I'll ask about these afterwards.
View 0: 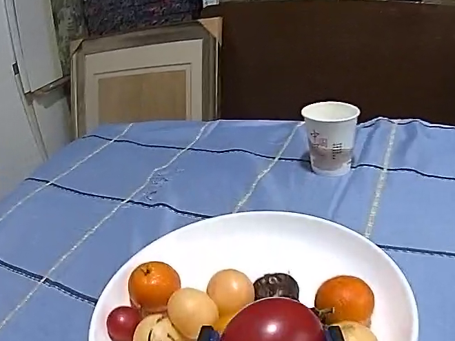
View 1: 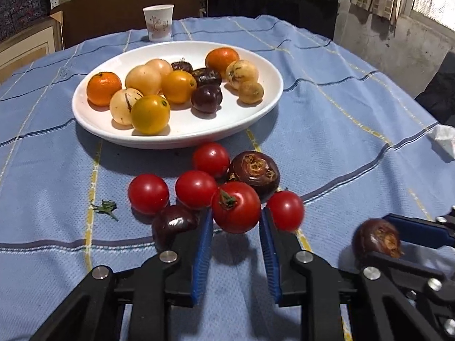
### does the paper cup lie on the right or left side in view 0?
right

